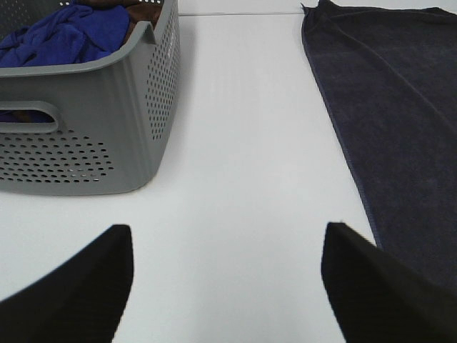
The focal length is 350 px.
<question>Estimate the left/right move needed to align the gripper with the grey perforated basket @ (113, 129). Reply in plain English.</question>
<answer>Just about 104 millimeters to the left.</answer>
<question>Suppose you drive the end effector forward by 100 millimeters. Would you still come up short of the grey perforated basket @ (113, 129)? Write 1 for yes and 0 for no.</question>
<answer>1</answer>
